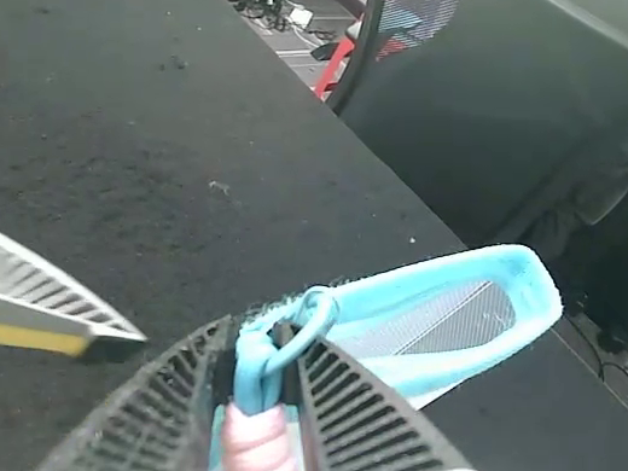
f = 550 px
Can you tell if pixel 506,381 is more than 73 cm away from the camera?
No
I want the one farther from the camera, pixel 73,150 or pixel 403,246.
Pixel 403,246
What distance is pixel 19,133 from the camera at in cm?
41.4 cm
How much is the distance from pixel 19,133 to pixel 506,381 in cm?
42.0 cm
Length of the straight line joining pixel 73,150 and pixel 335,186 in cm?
22.5 cm
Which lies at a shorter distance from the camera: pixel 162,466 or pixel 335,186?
Pixel 162,466
